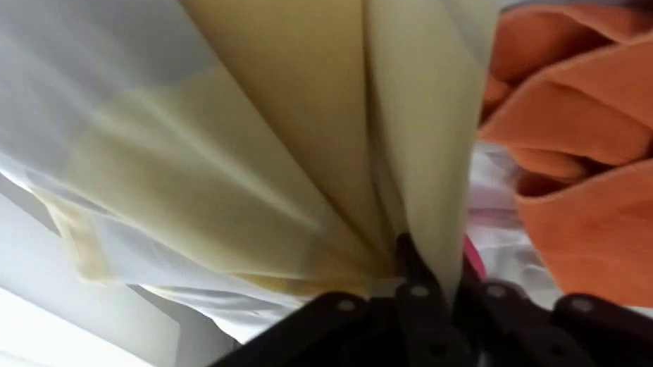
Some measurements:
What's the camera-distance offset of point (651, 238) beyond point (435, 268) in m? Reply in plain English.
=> The range offset of point (651, 238) beyond point (435, 268) is 0.213 m.
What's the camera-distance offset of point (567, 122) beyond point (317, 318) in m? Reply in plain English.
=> The range offset of point (567, 122) beyond point (317, 318) is 0.197 m.
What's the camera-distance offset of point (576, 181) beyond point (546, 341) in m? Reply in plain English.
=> The range offset of point (576, 181) beyond point (546, 341) is 0.262 m.
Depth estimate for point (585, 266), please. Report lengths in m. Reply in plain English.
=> The z-distance from the camera to point (585, 266) is 0.409 m.
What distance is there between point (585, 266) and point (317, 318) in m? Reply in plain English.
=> As the crow flies, point (585, 266) to point (317, 318) is 0.364 m.
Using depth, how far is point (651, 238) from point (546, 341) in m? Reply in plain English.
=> The estimated distance from point (546, 341) to point (651, 238) is 0.316 m.
